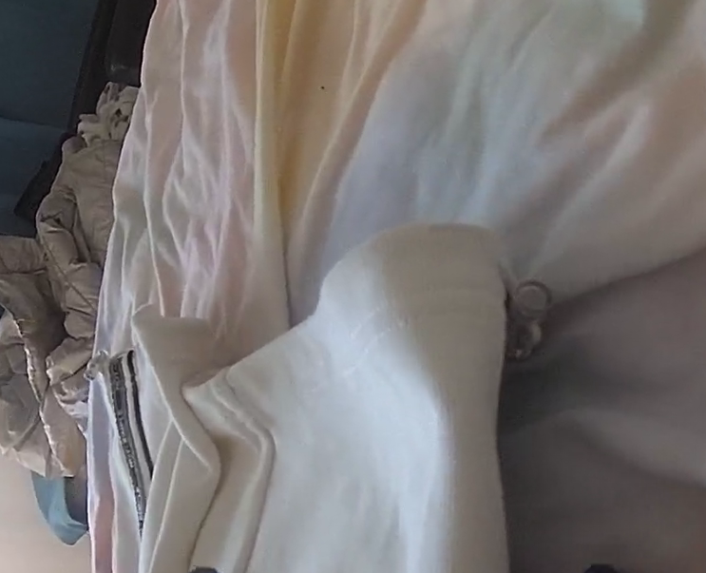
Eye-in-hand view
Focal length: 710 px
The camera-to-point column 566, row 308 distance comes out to 17.0 cm.
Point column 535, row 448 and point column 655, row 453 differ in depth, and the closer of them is point column 655, row 453.
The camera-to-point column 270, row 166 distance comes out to 34.6 cm.
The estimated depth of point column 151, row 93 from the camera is 57.7 cm.
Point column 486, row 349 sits 15.1 cm from the camera.
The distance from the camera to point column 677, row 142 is 14.9 cm.
